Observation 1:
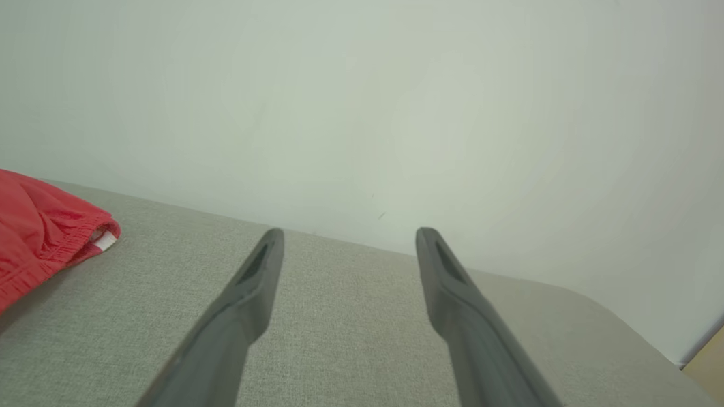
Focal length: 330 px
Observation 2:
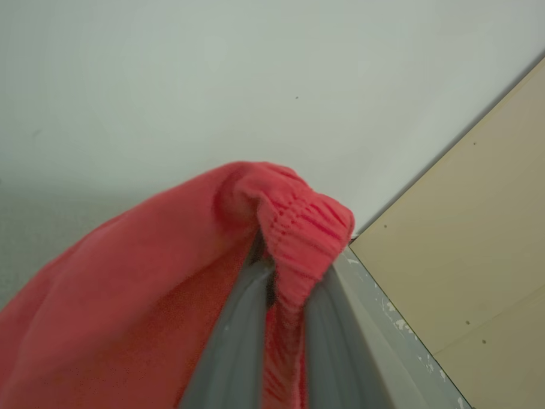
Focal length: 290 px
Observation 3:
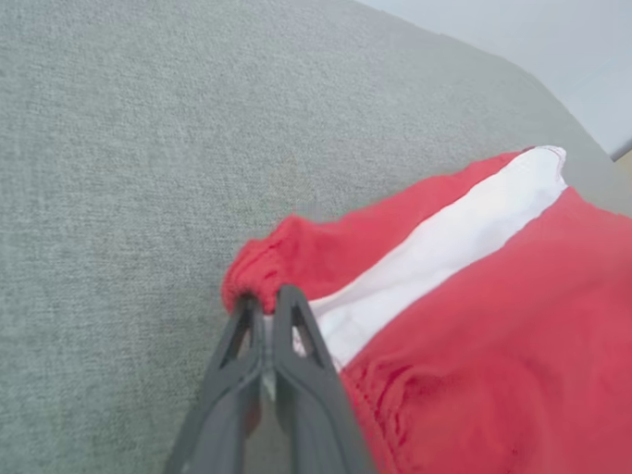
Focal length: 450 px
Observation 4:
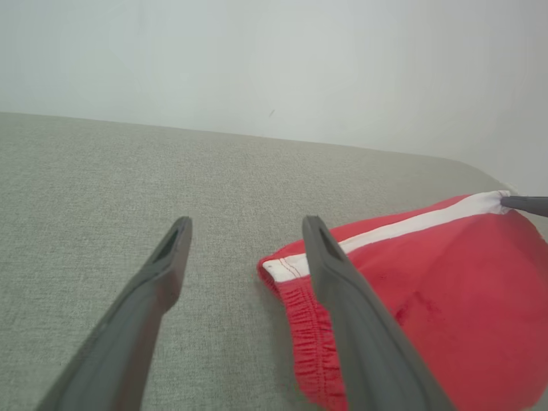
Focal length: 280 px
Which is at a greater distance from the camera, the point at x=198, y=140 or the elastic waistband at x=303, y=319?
The more distant is the point at x=198, y=140.

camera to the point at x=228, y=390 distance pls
Close to 156 millimeters.

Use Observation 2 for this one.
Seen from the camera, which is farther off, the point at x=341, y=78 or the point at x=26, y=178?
The point at x=341, y=78, I'd say.

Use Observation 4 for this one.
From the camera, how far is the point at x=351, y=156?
475 millimeters.

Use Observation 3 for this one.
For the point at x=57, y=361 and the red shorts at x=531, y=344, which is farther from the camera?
The red shorts at x=531, y=344 is farther.

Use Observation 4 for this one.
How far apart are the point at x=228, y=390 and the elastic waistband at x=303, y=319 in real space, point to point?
About 63 millimeters apart.

